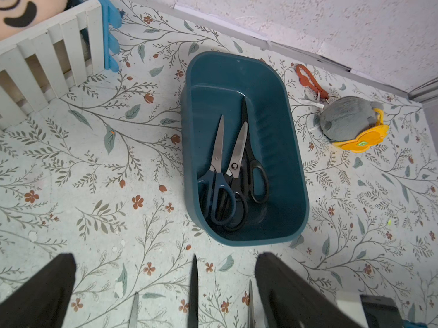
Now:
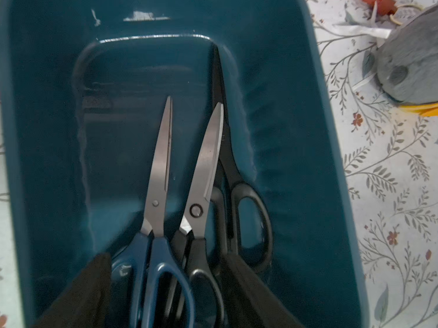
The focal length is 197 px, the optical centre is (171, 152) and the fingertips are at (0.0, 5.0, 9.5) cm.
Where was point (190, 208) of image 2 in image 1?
[231, 164]
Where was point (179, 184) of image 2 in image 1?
[226, 154]
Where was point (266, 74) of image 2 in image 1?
[269, 113]
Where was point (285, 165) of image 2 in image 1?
[275, 162]
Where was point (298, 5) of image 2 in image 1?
[281, 86]
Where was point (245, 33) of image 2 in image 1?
[259, 94]
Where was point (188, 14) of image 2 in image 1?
[233, 81]
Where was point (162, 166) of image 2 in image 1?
[220, 144]
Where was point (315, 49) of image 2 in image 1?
[289, 107]
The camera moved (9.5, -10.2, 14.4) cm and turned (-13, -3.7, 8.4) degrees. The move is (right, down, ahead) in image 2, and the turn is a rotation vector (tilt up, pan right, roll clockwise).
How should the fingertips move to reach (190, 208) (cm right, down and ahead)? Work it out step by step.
Same point in image 1: (231, 164)
Lens distortion: small
Corrected for the turn = (231, 164) rotated by (13, 3.7, -8.4) degrees = (244, 109)
Shift in y = 109 - 208 = -99 px
Pixels from centre = 109 - 152 = -43 px
Depth = (focal length * move down - pixels from centre * move ahead) / shift = (197 * (-10.2) - (-43) * 14.4) / (-99) = (-2009.4 - (-619.2)) / (-99) = -1390.2 / (-99) = 14.0 cm
Right of the camera: about 1.3 cm
Down from the camera: about 3.8 cm
From the fingertips = (right, down, depth) - fingertips = (1.3, 3.8, 14.0) - (0.0, 5.0, 9.5) = (1.3, -1.2, 4.5) cm
Is that point where the fingertips would close? no
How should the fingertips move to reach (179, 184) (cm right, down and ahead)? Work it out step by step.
Same point in image 1: (226, 154)
Lens distortion: small
Corrected for the turn = (226, 154) rotated by (13, 3.7, -8.4) degrees = (238, 99)
Shift in y = 99 - 184 = -85 px
Pixels from centre = 99 - 152 = -53 px
Depth = (focal length * move down - pixels from centre * move ahead) / shift = (197 * (-10.2) - (-53) * 14.4) / (-85) = (-2009.4 - (-763.2)) / (-85) = -1246.2 / (-85) = 14.7 cm
Right of the camera: about 0.6 cm
Down from the camera: about 2.2 cm
From the fingertips = (right, down, depth) - fingertips = (0.6, 2.2, 14.7) - (0.0, 5.0, 9.5) = (0.6, -2.8, 5.2) cm
Is that point where the fingertips would close? no
